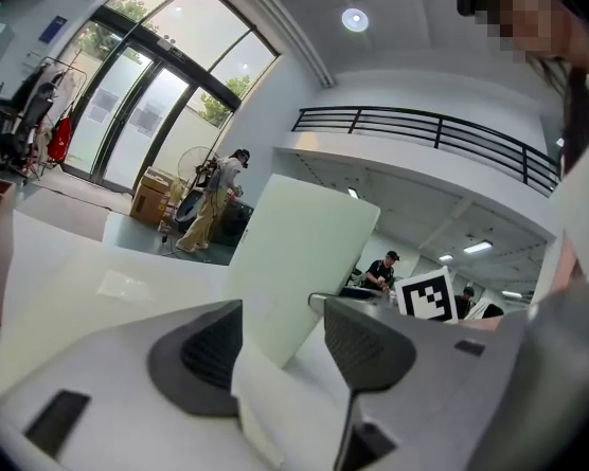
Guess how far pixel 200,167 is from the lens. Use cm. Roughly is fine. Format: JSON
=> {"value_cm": 223}
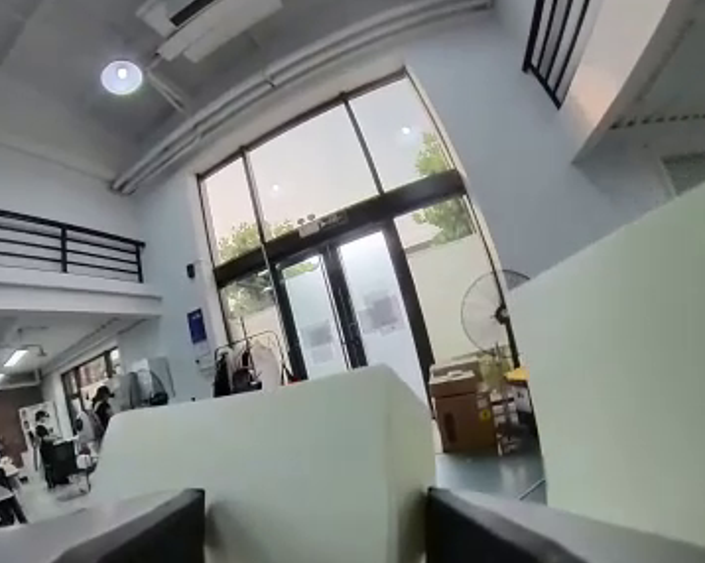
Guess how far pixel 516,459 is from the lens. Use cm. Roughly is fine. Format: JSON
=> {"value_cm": 178}
